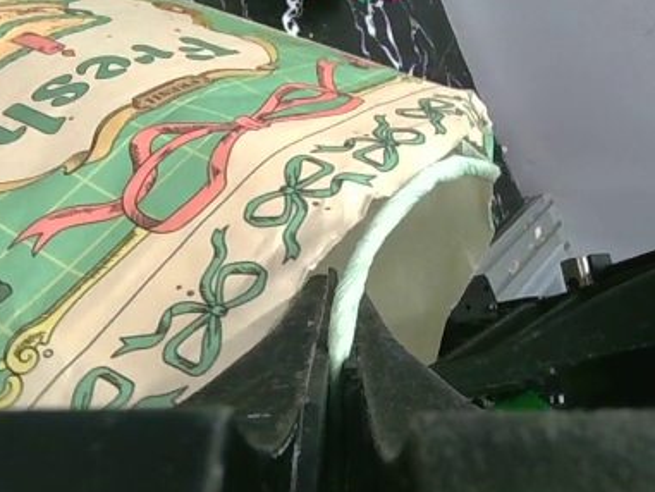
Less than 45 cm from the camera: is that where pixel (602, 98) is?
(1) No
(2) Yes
(1) No
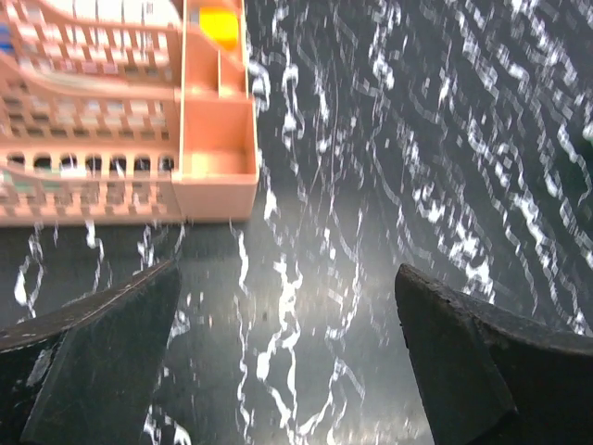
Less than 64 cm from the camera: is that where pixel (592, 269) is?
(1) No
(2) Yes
(2) Yes
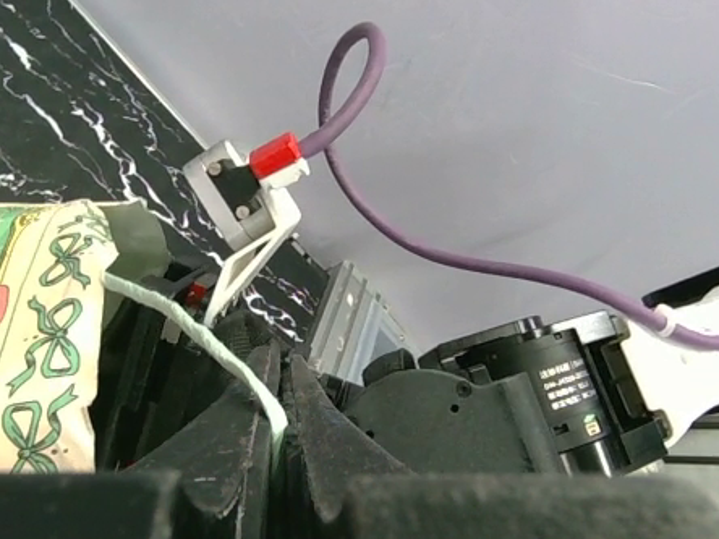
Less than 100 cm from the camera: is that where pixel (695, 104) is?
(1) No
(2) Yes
(2) Yes
